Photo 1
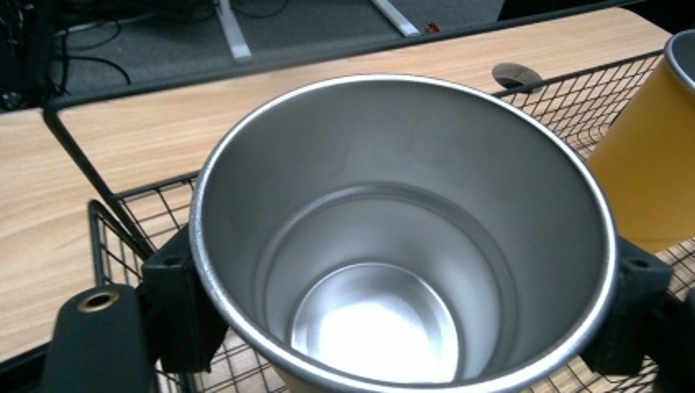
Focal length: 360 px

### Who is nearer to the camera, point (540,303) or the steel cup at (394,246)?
point (540,303)

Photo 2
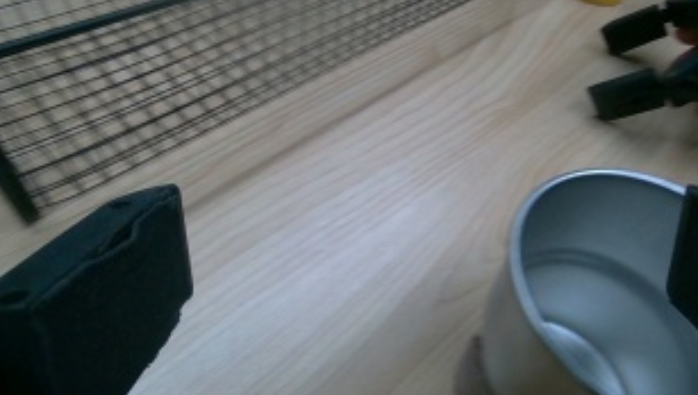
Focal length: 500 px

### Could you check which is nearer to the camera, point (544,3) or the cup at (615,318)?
the cup at (615,318)

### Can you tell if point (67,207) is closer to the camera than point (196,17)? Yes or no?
yes

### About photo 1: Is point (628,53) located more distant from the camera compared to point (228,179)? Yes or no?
yes

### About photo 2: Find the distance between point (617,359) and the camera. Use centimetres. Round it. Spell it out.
nineteen centimetres

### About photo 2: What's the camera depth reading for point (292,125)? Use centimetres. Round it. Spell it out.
twenty-seven centimetres

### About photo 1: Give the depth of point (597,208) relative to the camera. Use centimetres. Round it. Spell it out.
six centimetres

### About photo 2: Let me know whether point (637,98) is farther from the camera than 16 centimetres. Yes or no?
yes

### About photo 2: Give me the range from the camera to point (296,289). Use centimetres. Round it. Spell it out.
twenty-one centimetres

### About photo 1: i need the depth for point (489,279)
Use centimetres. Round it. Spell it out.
ten centimetres

